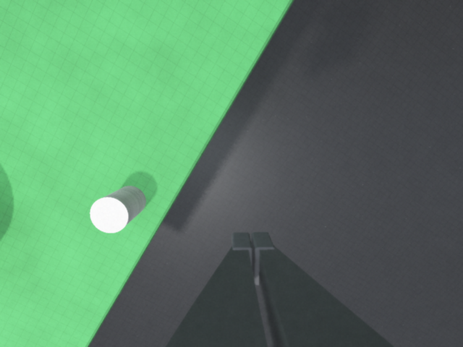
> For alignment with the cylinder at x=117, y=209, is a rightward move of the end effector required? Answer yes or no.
no
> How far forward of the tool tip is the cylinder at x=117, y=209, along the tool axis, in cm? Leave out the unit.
5.9
